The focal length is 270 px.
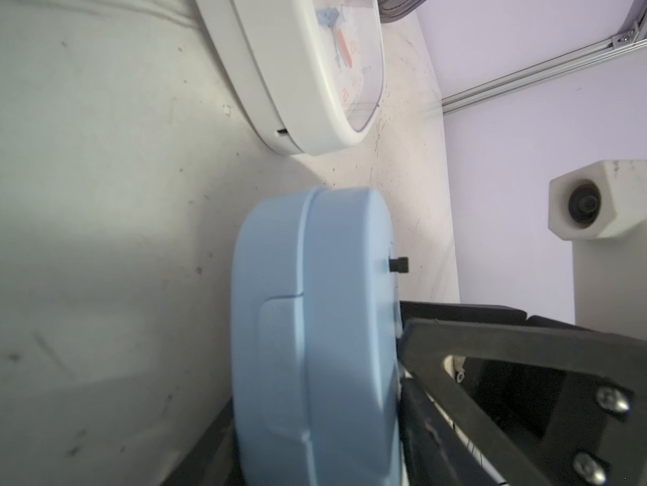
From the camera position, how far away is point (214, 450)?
0.06m

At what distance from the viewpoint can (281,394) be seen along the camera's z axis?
0.215 feet

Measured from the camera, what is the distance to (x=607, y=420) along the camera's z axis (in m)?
0.08

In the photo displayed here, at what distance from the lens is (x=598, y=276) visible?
0.13m

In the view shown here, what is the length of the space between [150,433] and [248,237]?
0.06 meters

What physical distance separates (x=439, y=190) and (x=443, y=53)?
316 millimetres

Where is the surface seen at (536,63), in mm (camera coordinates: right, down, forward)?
(511, -403, 629)

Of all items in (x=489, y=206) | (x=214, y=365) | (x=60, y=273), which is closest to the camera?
(x=60, y=273)

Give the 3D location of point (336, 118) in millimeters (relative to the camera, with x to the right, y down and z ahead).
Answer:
(5, -42, 98)

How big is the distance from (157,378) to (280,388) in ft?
0.12

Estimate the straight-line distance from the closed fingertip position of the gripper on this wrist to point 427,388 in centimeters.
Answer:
3.4

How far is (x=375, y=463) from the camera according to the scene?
6.3 cm

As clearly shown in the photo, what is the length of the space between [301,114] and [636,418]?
140 millimetres

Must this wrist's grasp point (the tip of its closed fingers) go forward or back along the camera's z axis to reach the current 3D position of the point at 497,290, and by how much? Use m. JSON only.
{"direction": "forward", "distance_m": 0.544}

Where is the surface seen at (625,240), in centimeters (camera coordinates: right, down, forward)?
(13.1, -0.1, 11.3)

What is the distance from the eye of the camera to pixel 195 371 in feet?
0.28

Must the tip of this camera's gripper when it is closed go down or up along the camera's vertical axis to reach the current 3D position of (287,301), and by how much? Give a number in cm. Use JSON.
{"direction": "up", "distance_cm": 3.6}

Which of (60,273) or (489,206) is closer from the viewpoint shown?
(60,273)

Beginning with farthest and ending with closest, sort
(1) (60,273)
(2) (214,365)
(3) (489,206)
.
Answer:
1. (3) (489,206)
2. (2) (214,365)
3. (1) (60,273)

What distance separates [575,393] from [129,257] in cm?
14.8

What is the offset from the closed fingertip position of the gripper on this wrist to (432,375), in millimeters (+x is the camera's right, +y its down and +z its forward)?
(36, -5, 0)

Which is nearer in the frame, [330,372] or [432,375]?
[330,372]

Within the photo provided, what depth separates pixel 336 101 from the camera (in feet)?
0.31

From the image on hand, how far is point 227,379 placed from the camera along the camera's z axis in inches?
3.78

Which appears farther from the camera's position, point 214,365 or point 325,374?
point 214,365

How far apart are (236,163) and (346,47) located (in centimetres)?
8.2

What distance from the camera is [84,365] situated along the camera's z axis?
0.214 feet
